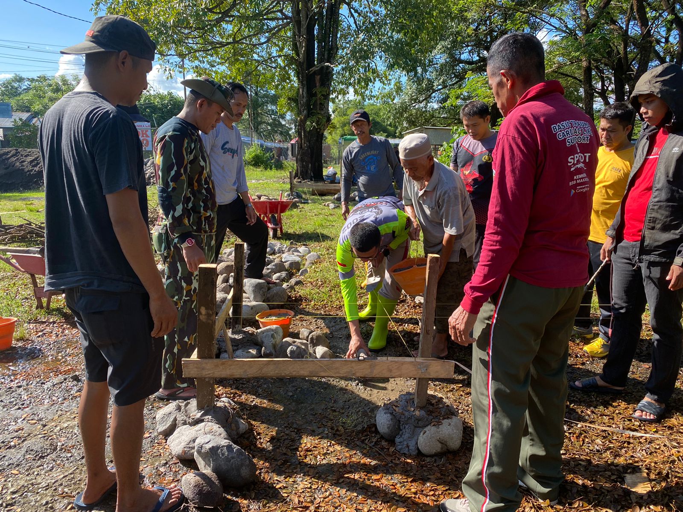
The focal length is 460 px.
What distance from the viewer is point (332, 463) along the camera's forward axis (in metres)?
2.66

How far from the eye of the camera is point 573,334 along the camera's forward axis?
4395 millimetres

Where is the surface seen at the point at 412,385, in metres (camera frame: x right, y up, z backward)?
(0.55, -1.01, -3.62)

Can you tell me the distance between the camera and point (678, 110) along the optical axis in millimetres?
2729

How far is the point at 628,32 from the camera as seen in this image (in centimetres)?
1140

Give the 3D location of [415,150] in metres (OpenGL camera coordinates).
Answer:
(0.53, 0.75, -3.28)

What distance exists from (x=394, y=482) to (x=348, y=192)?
153 inches

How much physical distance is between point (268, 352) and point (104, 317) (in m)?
2.01

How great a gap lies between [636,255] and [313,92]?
47.8 ft

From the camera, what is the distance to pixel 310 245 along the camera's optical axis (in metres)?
7.73

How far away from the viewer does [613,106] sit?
12.2 feet

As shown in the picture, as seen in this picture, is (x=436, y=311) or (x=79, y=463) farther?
(x=436, y=311)

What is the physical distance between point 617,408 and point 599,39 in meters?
10.4

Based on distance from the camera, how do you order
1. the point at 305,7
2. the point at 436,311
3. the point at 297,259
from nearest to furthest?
the point at 436,311 < the point at 297,259 < the point at 305,7

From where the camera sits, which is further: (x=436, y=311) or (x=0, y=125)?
(x=0, y=125)

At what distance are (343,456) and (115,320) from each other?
1.56 meters

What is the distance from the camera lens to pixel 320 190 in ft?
47.8

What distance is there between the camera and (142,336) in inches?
77.2

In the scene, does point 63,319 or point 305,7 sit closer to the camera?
point 63,319

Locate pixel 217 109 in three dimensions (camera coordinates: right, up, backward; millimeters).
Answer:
(-820, 966, -3043)

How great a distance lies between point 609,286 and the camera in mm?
4227

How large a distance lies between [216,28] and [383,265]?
14.6m

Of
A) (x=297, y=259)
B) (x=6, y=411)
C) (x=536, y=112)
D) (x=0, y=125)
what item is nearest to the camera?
(x=536, y=112)
